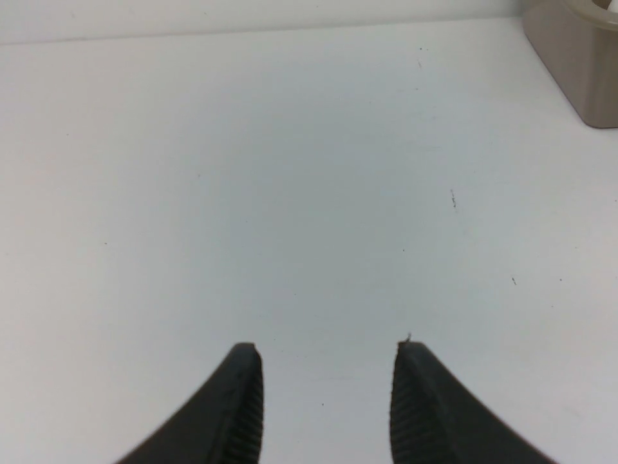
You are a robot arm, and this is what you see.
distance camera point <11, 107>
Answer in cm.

about 46.2 centimeters

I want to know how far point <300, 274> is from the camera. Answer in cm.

about 31.6 centimeters

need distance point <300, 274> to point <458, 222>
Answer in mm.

about 100 millimeters

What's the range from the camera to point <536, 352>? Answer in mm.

about 272 millimeters

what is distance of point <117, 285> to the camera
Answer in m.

about 0.317 meters

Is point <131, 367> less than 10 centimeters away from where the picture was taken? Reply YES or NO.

NO

